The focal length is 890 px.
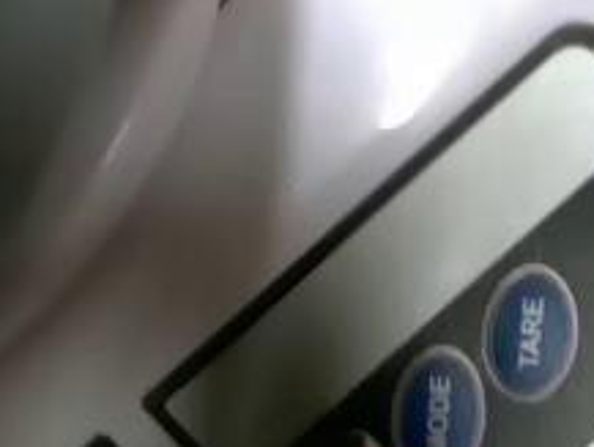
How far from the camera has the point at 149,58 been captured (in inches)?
3.91

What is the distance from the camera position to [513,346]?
0.339ft

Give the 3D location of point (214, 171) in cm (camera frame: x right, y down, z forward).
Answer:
(-0.9, -0.6, 10.3)

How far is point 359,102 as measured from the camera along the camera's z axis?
10.2cm

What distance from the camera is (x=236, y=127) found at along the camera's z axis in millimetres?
103

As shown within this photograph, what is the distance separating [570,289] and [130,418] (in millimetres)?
53

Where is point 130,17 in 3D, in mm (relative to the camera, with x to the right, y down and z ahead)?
(-18, -22, 96)

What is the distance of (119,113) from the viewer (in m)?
0.099

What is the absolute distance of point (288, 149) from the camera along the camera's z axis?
103 mm

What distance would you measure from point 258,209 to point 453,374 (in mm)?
30

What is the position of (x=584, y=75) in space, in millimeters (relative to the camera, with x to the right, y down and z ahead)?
(33, -17, 100)

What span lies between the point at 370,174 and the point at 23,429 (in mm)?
50

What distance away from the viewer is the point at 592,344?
0.338 feet

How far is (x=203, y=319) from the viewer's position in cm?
10.4

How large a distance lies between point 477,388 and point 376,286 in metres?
0.017

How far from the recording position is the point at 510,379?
10.4 cm

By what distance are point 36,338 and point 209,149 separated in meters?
0.030

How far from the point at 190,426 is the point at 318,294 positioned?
0.022 m
